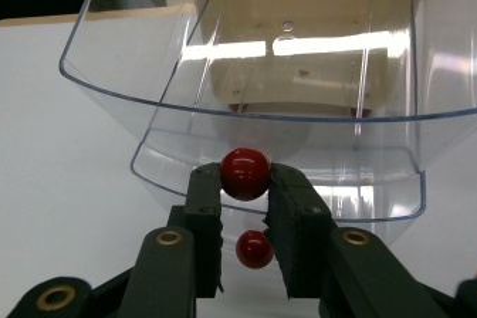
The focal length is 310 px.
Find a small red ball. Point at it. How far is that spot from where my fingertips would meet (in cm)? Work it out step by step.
Where the fingertips would meet: at (243, 188), depth: about 11.2 cm
Small red ball: at (254, 247), depth: about 11.3 cm
Ahead = object depth - fingertip depth = 11.3 - 11.2 = 0.1 cm
Right of the fingertips: about 0.4 cm
Down from the fingertips: about 2.2 cm
Distance = sqrt(ahead^2 + right^2 + down^2) = sqrt(0.1^2 + 0.4^2 + 2.2^2) = 2.2 cm
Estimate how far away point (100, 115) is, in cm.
28.5
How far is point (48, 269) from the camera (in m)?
0.184
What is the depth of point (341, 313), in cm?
6.8
